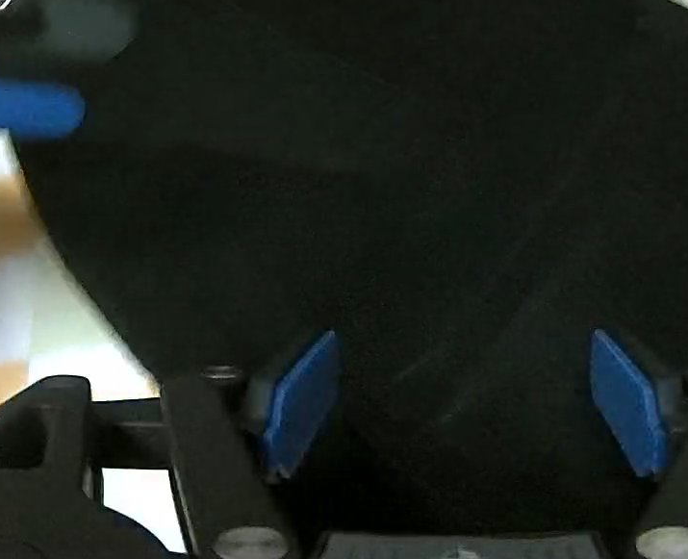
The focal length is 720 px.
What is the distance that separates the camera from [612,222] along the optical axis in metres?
0.233

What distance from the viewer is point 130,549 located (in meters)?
0.062

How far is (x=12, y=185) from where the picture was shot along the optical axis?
32.4cm

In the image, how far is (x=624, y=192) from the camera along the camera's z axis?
237 millimetres

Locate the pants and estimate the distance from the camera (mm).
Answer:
[612,183], 239 mm

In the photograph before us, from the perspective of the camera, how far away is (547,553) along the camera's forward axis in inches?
2.33

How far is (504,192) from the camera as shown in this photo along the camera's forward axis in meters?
0.249

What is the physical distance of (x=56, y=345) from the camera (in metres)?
0.270

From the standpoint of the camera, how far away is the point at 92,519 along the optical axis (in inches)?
2.62
